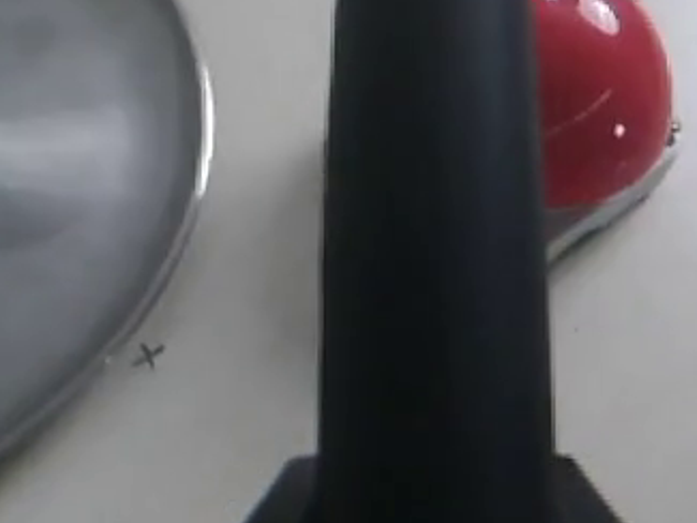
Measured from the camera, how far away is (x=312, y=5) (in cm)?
37.7

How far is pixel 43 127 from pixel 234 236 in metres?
0.070

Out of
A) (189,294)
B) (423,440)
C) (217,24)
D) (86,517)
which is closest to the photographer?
(423,440)

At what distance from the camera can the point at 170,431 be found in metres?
0.301

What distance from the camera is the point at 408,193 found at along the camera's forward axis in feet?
0.283

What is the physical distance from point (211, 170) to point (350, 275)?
0.260m

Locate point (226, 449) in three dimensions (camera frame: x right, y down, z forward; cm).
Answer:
(-3.4, 5.2, 30.0)

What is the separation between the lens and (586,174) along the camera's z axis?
30.0 cm

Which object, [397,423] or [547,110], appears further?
[547,110]

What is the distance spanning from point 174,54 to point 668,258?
6.86 inches

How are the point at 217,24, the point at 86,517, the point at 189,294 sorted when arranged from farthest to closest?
the point at 217,24 > the point at 189,294 > the point at 86,517

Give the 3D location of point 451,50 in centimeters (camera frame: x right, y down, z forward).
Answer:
(0.9, -1.8, 8.9)

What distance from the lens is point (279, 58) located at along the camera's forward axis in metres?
0.365

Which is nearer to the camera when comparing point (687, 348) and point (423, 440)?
point (423, 440)

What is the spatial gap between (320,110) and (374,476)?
282mm

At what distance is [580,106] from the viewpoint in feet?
0.968

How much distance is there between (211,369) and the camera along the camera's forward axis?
1.018 ft

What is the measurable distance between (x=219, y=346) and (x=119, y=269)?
0.122ft

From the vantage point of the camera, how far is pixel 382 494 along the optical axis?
83 millimetres

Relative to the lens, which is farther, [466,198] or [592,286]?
[592,286]

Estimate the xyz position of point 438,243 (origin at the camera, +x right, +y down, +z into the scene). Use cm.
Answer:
(0.7, -0.1, 8.5)

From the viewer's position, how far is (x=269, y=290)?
32.3 centimetres
